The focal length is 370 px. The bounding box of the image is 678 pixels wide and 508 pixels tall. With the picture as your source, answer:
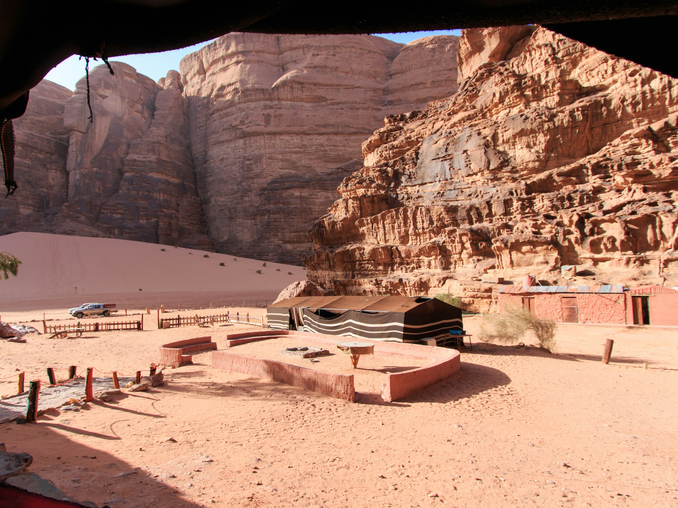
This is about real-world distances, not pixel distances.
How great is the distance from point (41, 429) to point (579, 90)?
109ft

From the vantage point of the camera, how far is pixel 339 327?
15.2m

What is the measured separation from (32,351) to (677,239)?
96.3 ft

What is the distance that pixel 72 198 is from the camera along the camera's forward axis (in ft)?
201

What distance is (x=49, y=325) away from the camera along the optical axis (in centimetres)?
2012

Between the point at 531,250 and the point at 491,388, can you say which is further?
the point at 531,250

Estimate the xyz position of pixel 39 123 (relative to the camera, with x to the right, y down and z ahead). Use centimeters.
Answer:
(-5359, -2342, 6444)

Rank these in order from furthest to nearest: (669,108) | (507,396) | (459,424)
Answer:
(669,108) → (507,396) → (459,424)

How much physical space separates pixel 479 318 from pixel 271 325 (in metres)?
11.3

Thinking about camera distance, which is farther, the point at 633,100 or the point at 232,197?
the point at 232,197

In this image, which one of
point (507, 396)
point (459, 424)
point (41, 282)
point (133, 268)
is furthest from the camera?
point (133, 268)

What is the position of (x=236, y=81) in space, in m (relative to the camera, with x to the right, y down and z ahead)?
(-20.23, -34.00, 72.48)

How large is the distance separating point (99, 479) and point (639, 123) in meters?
31.0

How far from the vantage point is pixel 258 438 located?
593cm

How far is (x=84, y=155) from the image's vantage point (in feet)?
207

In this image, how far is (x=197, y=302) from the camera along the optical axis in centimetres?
3348

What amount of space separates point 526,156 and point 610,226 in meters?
7.94

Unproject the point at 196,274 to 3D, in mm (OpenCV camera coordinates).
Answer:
(-17941, 2595, 46060)

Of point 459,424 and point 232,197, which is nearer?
point 459,424

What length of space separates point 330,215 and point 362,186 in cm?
443

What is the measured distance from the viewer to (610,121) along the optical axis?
24.6m

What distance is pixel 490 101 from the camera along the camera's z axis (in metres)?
30.6

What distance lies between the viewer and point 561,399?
801 cm
